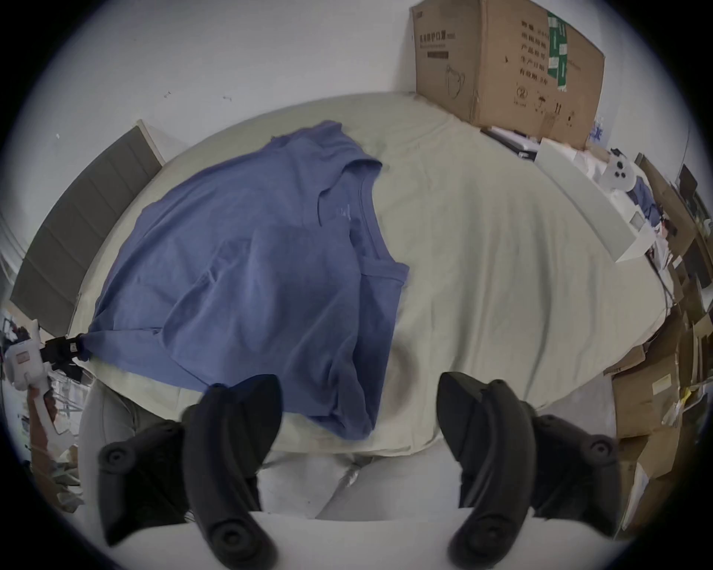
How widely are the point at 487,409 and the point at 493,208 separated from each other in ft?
0.818

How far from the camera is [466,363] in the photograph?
140 millimetres

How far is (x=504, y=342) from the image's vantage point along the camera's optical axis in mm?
143

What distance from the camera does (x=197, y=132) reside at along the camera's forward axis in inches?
29.22

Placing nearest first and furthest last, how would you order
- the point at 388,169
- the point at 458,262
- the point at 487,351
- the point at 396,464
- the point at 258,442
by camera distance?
the point at 258,442
the point at 396,464
the point at 487,351
the point at 458,262
the point at 388,169

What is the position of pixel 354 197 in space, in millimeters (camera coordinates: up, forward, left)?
(109, 249, 2)

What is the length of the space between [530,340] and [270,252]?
255mm

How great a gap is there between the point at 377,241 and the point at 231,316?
0.159 meters

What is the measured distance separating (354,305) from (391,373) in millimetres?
61

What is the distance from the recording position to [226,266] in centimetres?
20.2

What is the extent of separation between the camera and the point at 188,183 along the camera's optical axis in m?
0.400

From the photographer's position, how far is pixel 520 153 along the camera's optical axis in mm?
305

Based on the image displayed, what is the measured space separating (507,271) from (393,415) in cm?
16.9

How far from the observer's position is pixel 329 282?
0.608 ft

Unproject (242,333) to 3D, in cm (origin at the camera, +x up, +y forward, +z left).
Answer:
(-4.3, 16.9, 10.2)

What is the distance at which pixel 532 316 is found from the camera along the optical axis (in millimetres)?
149

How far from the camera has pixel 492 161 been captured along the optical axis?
28.8cm

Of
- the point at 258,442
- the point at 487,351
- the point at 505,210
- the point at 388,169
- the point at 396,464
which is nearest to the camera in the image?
the point at 258,442

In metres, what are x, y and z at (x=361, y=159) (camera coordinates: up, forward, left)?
(0.193, 0.287, -0.008)

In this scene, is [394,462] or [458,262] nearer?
[394,462]

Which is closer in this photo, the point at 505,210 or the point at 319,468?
the point at 319,468

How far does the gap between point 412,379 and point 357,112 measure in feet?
2.188

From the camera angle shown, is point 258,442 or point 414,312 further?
point 414,312
